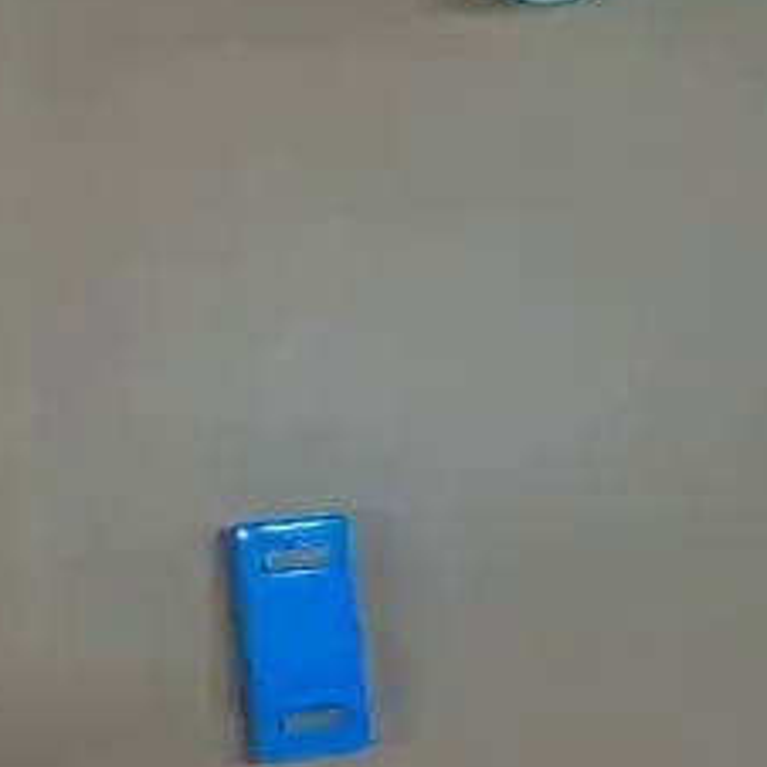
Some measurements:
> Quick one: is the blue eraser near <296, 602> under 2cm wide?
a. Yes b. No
b.
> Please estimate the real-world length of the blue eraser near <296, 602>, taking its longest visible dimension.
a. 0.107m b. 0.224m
a.
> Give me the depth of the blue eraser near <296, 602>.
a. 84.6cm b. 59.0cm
b.
